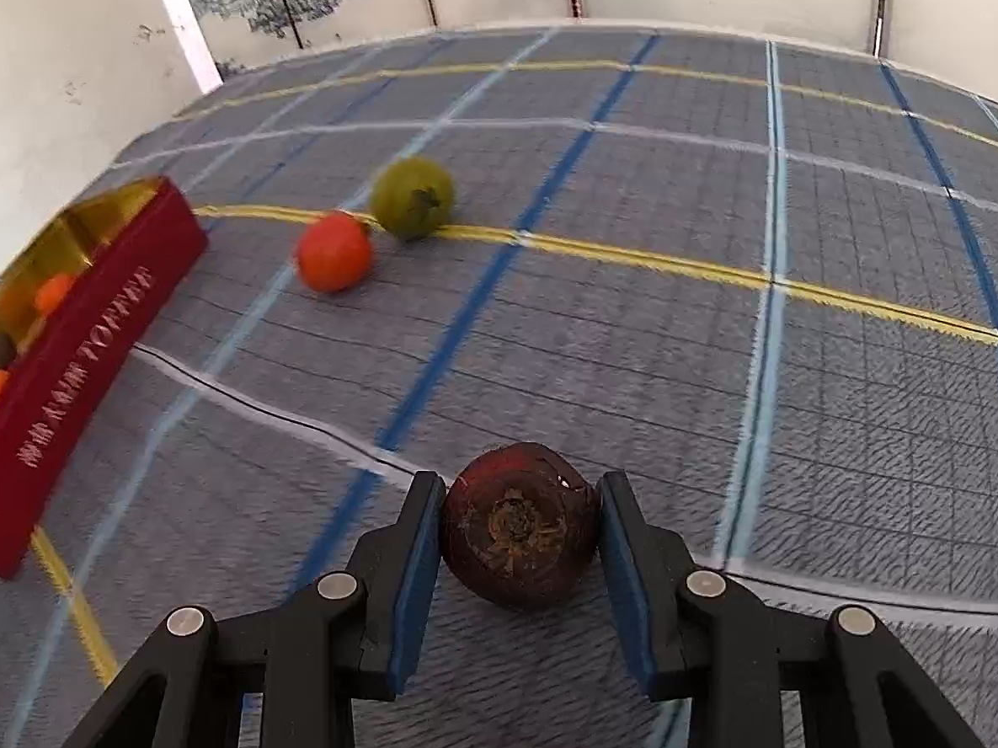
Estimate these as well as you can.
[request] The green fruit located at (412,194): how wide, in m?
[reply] 0.036 meters
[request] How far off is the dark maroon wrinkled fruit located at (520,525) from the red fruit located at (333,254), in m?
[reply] 0.143 meters
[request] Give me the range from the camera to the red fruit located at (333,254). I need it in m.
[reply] 0.198 meters
